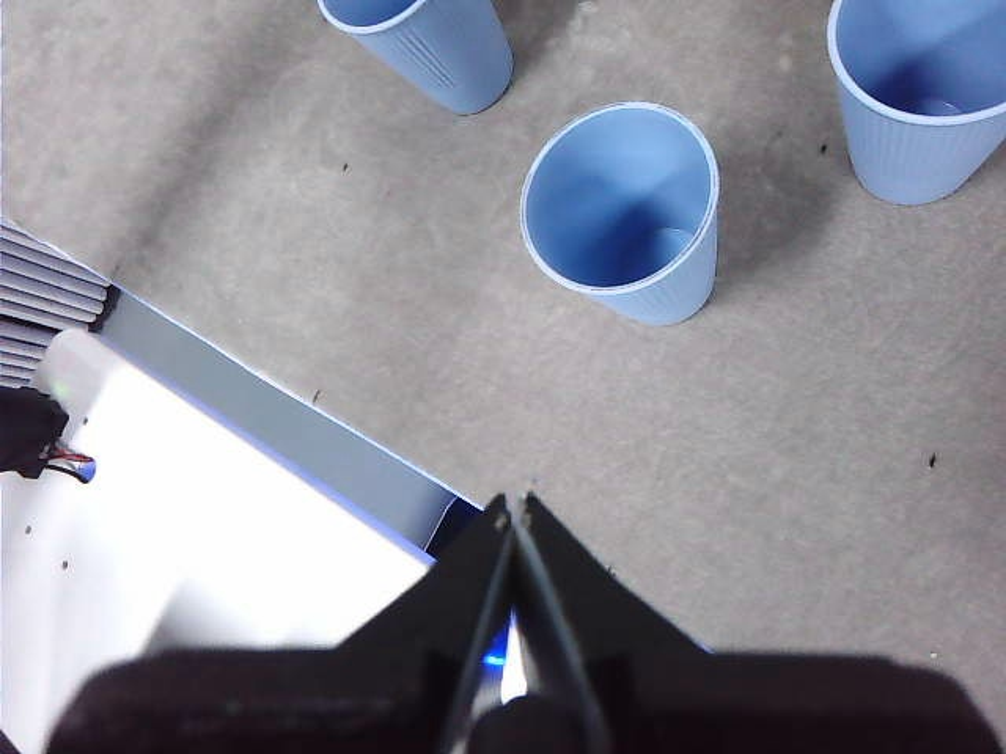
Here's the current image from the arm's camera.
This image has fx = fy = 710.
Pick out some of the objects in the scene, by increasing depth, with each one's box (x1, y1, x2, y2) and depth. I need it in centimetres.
blue plastic cup: [827, 0, 1006, 204]; 34.2 cm
blue plastic cup: [522, 102, 718, 325]; 34.9 cm
blue plastic cup: [319, 0, 514, 115]; 39.4 cm

